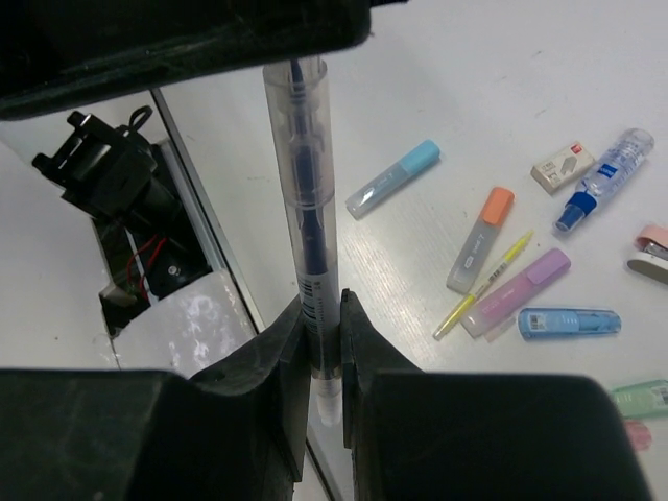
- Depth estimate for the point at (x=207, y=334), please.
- 42.1 cm.
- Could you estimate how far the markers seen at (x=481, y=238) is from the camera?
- 40.3 cm.
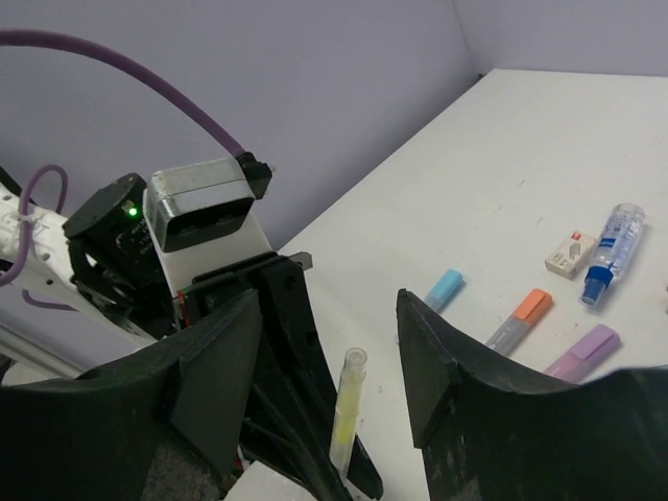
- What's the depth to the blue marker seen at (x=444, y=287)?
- 51.1 cm.
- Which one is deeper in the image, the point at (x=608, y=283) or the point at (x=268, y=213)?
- The point at (x=268, y=213).
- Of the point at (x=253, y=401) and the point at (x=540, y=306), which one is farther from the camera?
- The point at (x=540, y=306).
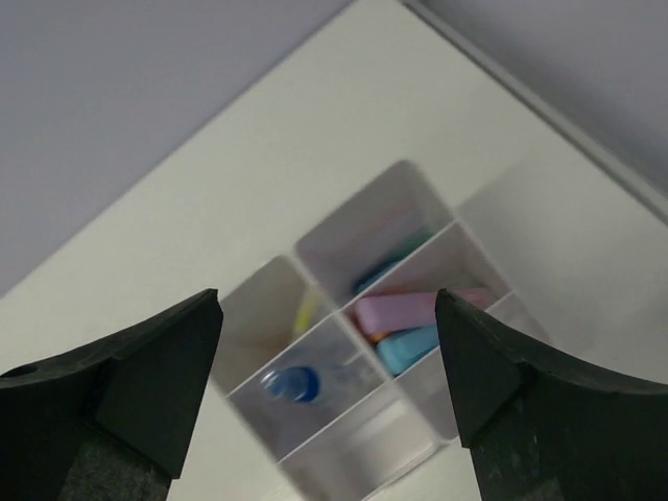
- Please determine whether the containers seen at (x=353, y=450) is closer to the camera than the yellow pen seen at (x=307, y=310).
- No.
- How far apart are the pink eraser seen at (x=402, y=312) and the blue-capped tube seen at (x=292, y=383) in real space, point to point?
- 7.9 cm.
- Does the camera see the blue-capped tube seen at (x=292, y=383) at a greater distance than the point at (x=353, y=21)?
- No.
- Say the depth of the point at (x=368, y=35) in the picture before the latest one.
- 77.4 cm.
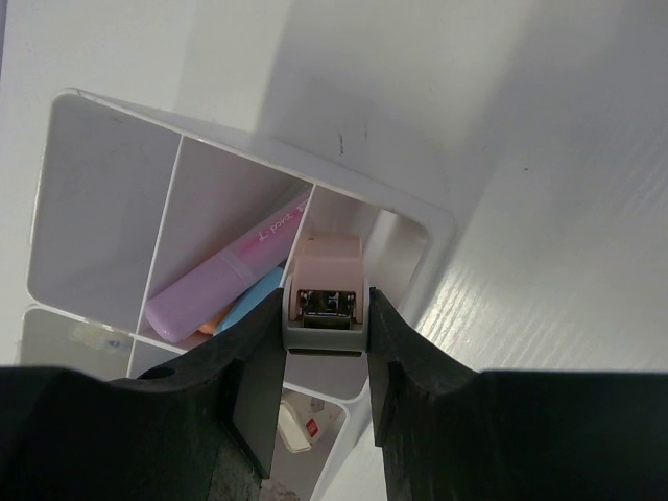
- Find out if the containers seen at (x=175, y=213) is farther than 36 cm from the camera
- No.
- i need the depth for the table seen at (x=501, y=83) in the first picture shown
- 47.8 cm.
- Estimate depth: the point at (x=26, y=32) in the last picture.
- 36.0 cm.
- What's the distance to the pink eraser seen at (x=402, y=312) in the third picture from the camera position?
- 25.3 cm.
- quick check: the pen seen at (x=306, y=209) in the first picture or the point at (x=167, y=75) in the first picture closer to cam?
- The point at (x=167, y=75) in the first picture.
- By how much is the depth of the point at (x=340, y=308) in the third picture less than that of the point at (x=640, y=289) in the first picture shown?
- 11.1 cm.
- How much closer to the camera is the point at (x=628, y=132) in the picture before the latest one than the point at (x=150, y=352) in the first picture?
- 8.7 cm.
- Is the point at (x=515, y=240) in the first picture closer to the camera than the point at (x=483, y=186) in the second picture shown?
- Yes.
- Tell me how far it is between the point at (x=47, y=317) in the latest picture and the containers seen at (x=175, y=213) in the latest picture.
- 8.7 cm.
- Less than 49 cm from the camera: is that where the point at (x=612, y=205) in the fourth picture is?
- Yes.
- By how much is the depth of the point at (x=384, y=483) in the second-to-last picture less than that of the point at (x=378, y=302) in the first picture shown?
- 9.4 cm.
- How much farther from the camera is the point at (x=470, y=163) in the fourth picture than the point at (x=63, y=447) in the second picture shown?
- 17.0 cm.
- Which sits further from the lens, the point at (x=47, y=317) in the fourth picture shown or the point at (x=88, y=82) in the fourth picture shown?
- The point at (x=88, y=82) in the fourth picture shown.
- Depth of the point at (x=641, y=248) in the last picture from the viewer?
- 19.5 cm.
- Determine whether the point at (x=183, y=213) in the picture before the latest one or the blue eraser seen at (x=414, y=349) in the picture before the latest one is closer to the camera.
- The blue eraser seen at (x=414, y=349) in the picture before the latest one.
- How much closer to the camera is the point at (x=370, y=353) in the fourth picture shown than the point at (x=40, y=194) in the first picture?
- 40.9 cm.
